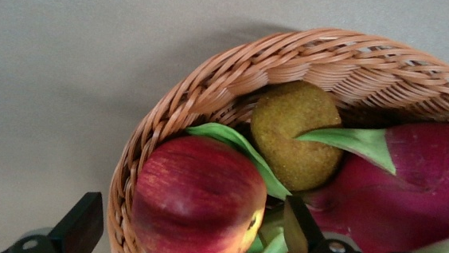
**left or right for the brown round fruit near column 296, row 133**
Right.

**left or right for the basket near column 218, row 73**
Right.

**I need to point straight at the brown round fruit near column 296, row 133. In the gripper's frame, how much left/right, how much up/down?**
Right: 2.3 in, then up: 1.6 in.

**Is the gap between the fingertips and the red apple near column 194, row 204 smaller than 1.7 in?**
Yep.

